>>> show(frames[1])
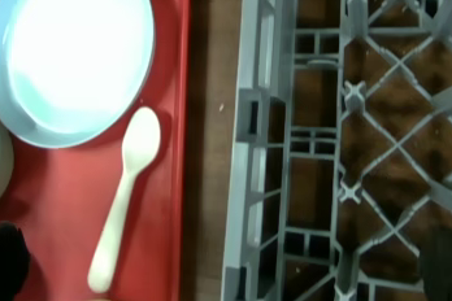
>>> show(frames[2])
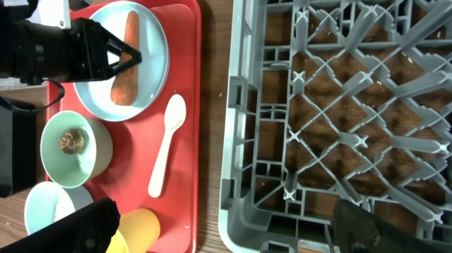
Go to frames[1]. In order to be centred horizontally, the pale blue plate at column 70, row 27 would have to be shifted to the right.
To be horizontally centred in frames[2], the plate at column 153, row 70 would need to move right.
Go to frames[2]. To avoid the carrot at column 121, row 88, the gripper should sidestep right.
